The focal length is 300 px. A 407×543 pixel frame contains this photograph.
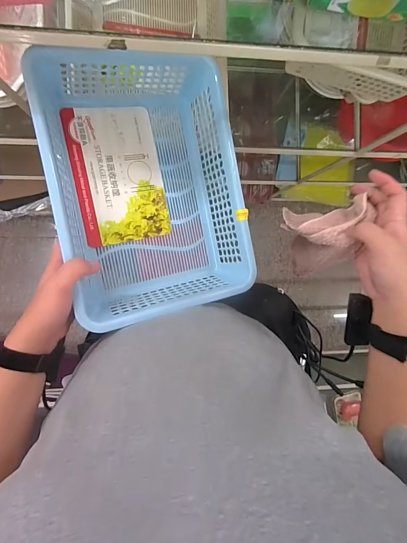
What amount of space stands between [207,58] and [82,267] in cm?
34.5

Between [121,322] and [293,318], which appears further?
[293,318]

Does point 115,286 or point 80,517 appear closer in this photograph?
point 80,517

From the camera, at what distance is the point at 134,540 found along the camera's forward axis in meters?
0.174

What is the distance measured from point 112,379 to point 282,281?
1.367m

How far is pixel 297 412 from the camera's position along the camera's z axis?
26.1 centimetres

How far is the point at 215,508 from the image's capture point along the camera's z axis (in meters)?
0.187

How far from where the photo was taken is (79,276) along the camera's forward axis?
0.352 m

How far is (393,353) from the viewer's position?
0.355 meters

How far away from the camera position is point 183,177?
1.674ft

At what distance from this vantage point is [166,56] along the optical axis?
412mm

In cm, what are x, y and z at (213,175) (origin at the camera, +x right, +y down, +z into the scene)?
(1.6, -16.1, 47.8)

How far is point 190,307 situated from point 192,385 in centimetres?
14.4

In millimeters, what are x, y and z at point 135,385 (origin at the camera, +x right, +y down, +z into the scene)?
(-63, 103, 287)

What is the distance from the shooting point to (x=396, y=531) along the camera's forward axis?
184 millimetres

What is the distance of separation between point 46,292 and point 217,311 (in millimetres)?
217

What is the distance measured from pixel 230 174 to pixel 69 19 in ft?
1.380

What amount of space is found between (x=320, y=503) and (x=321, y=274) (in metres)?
1.494

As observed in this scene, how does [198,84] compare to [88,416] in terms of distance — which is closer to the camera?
[88,416]

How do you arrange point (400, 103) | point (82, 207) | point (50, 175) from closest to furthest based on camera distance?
point (50, 175) → point (82, 207) → point (400, 103)

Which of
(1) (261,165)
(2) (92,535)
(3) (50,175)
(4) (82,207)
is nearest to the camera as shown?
(2) (92,535)

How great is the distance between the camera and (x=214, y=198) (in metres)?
0.494

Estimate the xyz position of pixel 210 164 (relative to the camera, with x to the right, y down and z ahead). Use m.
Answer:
(0.012, -0.178, 0.476)
